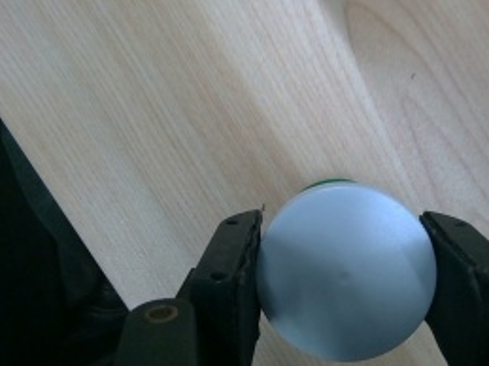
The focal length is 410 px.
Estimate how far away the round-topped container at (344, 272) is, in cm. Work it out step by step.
Physical size: about 3.8 cm
Edges: (347, 182), (347, 361)
Apparent size = 361 - 182 = 179 px
Depth = focal length * physical size / apparent size = 410 * 3.8 / 179 = 8.7 cm
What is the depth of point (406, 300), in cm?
8.5
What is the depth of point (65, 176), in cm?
15.7
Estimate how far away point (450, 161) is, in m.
0.149
